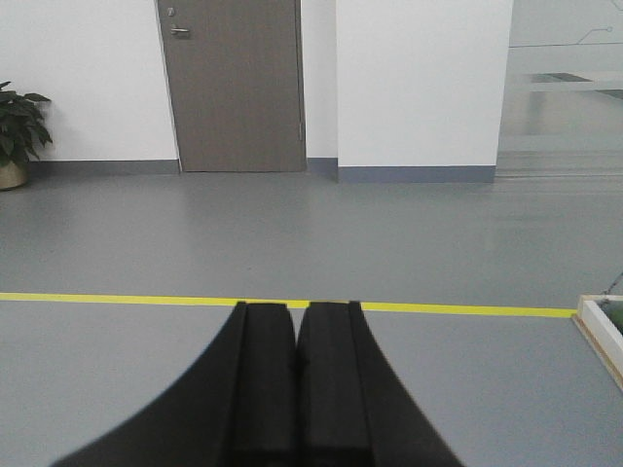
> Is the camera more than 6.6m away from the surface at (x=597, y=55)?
nope
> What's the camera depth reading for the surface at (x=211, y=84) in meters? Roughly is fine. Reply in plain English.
That's 3.2m.
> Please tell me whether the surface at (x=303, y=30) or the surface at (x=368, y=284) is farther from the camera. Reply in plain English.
The surface at (x=303, y=30), I'd say.
